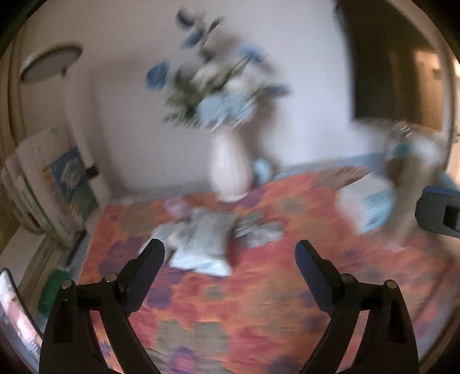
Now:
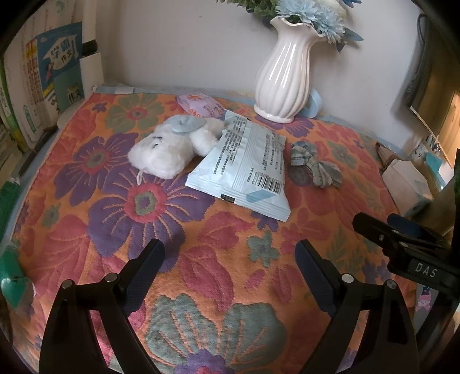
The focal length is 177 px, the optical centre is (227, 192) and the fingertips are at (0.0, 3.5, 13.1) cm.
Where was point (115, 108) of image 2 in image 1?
[125, 217]
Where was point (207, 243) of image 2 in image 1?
[183, 294]
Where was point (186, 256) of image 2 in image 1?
[172, 301]
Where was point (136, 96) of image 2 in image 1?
[137, 206]
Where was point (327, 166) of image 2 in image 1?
[267, 227]
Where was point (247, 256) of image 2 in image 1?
[206, 298]
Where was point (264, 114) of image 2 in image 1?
[225, 197]
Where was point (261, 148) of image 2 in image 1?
[207, 236]
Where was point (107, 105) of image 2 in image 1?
[119, 215]
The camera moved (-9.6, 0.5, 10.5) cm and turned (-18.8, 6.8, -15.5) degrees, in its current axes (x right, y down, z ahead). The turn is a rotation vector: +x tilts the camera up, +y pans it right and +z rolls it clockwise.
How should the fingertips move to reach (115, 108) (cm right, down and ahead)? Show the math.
Match in image 1: (125, 217)
Lens distortion: too large to triangulate
Depth: about 20.9 cm
Right of the camera: about -17.3 cm
Down from the camera: about -12.9 cm
Offset = (right, down, depth) - fingertips = (-17.3, -12.9, 20.9) - (0.0, 3.5, 13.1) = (-17.3, -16.4, 7.8) cm
Between the fingers? no
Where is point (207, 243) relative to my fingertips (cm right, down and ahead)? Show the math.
Match in image 1: (183, 294)
Lens distortion: too large to triangulate
Depth: about 12.5 cm
Right of the camera: about -1.5 cm
Down from the camera: about 3.8 cm
Offset = (right, down, depth) - fingertips = (-1.5, 3.8, 12.5) - (0.0, 3.5, 13.1) = (-1.5, 0.3, -0.6) cm
Between the fingers? yes
